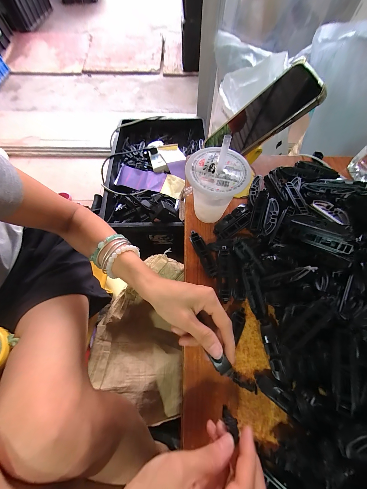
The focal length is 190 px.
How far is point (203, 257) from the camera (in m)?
0.30
